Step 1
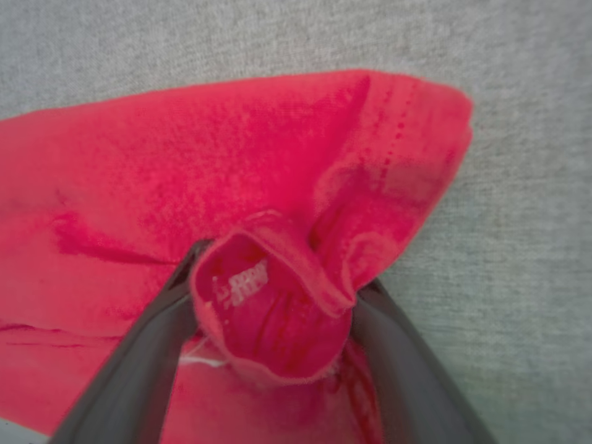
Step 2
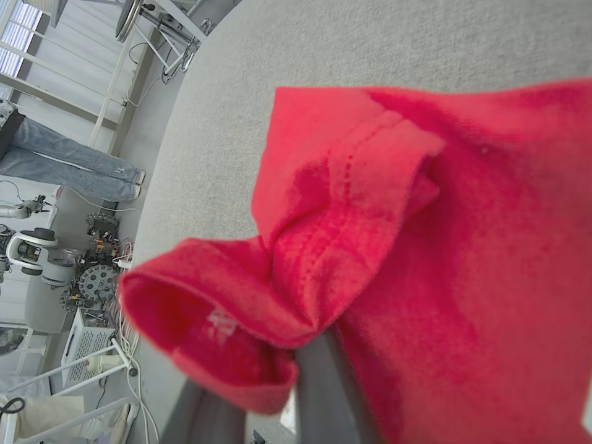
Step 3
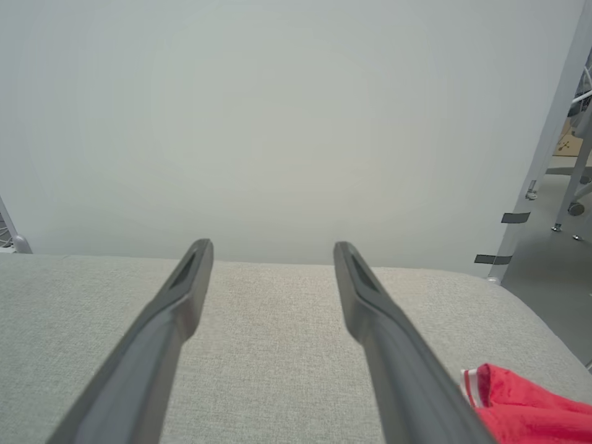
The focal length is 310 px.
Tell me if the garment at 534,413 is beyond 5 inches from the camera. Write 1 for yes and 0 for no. 1
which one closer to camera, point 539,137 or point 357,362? point 357,362
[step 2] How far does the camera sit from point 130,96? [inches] 114.5
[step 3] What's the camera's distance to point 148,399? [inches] 2.3
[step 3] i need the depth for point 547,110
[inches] 20.1
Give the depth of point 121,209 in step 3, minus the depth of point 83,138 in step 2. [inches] -83.4
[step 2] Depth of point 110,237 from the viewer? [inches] 84.4
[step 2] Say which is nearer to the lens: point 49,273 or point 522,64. point 522,64
